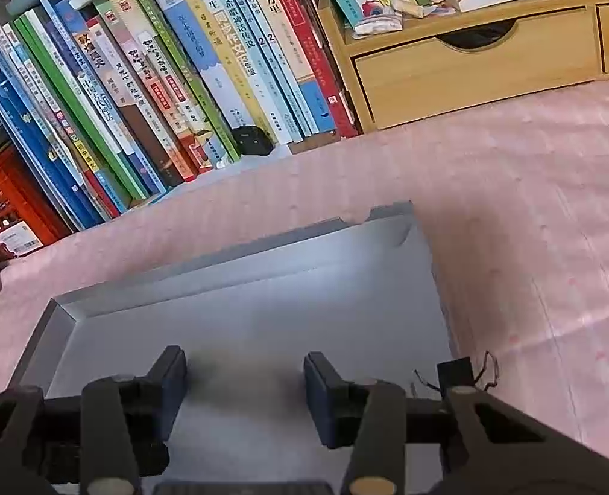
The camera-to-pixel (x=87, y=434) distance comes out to 0.066 metres.
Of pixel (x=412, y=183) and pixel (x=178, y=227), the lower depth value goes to pixel (x=412, y=183).
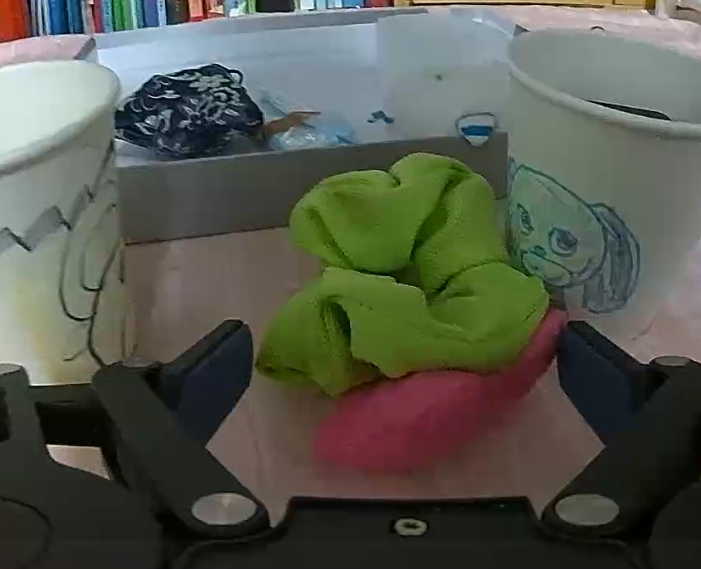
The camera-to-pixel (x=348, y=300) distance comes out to 0.140 metres.
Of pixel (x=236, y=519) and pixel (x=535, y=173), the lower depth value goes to pixel (x=236, y=519).
